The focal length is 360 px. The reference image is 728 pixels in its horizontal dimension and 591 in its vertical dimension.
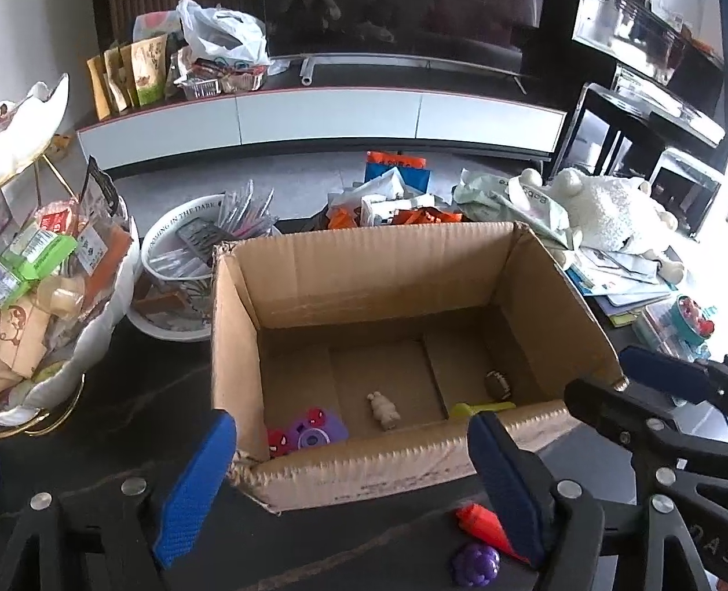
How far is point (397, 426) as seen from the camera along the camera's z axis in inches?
11.44

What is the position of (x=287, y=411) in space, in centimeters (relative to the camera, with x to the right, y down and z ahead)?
(-6.5, 9.9, 28.9)

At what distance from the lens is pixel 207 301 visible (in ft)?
1.08

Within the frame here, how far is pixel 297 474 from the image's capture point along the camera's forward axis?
13.3 centimetres

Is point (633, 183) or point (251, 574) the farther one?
point (633, 183)

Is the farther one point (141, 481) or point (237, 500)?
point (237, 500)

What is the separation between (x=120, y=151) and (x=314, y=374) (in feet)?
4.33

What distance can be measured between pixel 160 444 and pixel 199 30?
1.35 m

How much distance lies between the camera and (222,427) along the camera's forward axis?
101 mm

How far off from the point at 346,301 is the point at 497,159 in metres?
1.48

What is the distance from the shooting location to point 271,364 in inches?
12.41

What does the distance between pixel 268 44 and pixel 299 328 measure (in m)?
1.36

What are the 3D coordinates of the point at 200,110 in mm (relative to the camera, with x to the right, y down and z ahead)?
(-558, -656, 1029)

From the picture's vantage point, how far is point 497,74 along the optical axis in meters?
1.35

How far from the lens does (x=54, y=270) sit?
0.22 m

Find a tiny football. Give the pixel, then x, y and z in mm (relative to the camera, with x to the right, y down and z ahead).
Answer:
(498,384), at (125, 80, 305)

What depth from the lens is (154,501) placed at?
0.06 m

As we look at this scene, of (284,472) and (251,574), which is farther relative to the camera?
(251,574)
